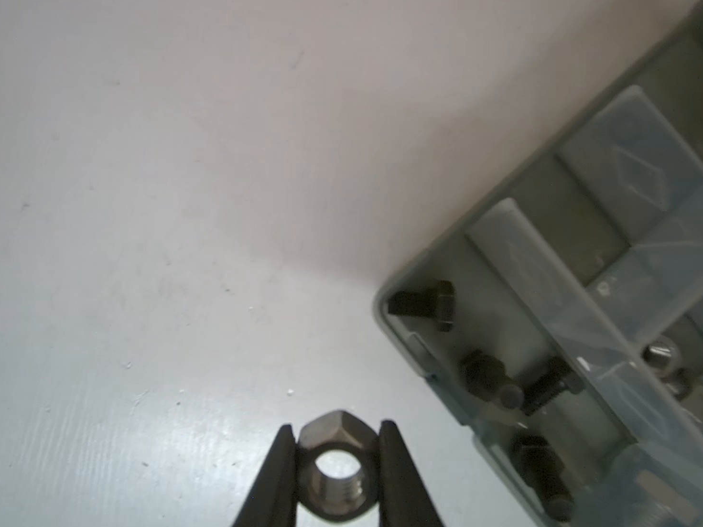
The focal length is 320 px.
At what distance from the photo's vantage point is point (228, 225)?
0.181 m

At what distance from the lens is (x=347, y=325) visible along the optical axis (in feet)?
0.596

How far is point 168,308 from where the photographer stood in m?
0.180

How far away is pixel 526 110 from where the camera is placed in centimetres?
18.3

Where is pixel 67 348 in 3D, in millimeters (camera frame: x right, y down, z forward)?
(-164, 46, 179)

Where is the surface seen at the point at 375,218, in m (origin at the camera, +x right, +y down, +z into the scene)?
(0.013, -0.024, 0.182)

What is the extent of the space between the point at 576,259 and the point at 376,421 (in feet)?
0.452

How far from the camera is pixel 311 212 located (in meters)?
0.181

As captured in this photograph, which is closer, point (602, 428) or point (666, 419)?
point (666, 419)

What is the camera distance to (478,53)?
7.22 inches

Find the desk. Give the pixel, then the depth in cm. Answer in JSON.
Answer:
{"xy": [117, 229], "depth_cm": 17.9}

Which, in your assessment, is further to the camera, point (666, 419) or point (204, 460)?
point (204, 460)

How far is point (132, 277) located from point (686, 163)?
26.5 cm

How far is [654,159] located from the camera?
0.459ft

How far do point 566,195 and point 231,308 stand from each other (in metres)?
0.194

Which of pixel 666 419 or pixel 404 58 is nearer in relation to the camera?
pixel 666 419

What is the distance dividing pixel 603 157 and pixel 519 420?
0.433ft

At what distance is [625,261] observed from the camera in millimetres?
174
